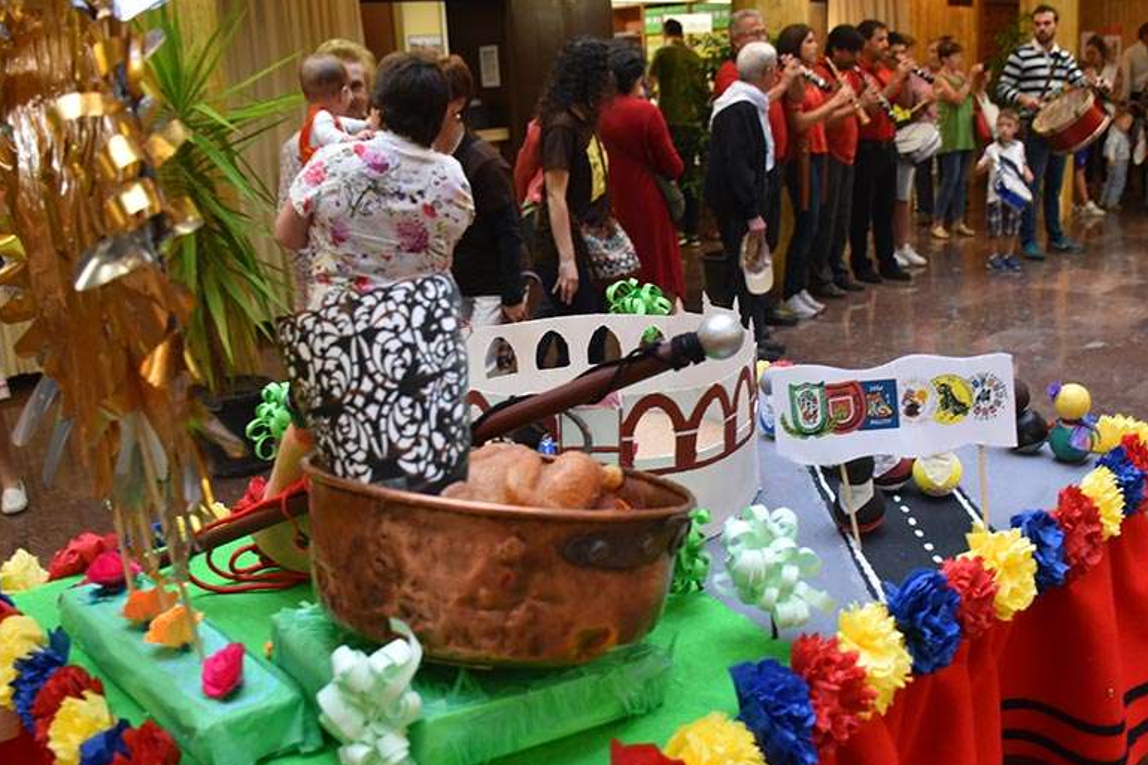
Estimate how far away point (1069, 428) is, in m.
2.11
